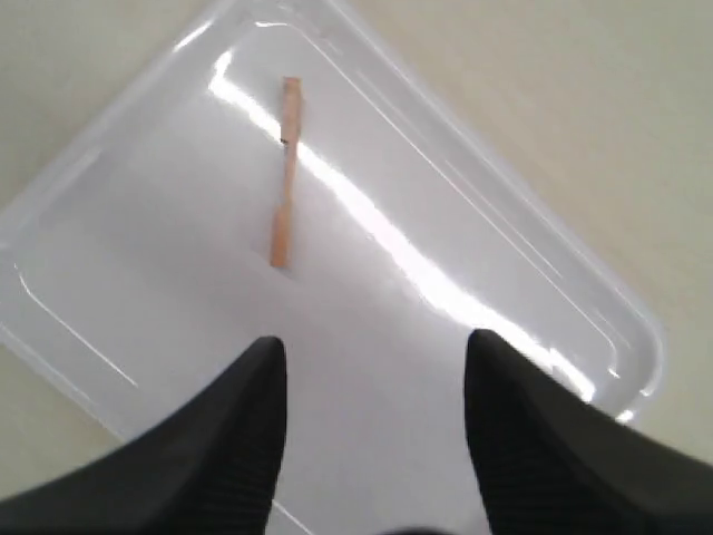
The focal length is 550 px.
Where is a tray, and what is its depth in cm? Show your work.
Location: (146, 336)
Edges: (109, 107), (471, 473)
Span in pixels = √((471 − 109)² + (473 − 107)²) = 515 px
Actual span ≈ 22.3 cm
Distance = focal length × actual span ÷ span in pixels = 550 × 22.3 ÷ 515 = 23.8 cm
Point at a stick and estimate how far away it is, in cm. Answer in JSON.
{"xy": [286, 172], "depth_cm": 23.4}
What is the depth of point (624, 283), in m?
0.253
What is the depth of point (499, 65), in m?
0.240
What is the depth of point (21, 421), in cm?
22.7
